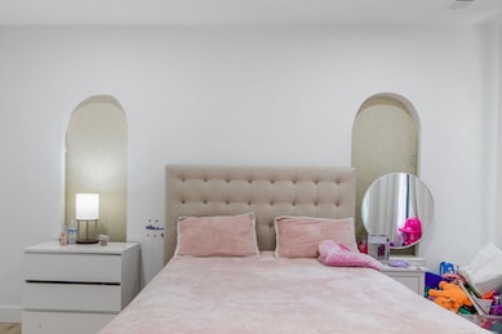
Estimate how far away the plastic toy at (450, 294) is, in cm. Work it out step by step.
Endpoints: (430, 288), (469, 307)
Actual span: about 31.4 cm
Span in the image = sqrt((469 - 430)^2 + (307 - 288)^2) = 43 px
Focal length: about 430 px
Distance = focal length * actual span / span in the image = 430 * 31.4 / 43 = 314.0 cm
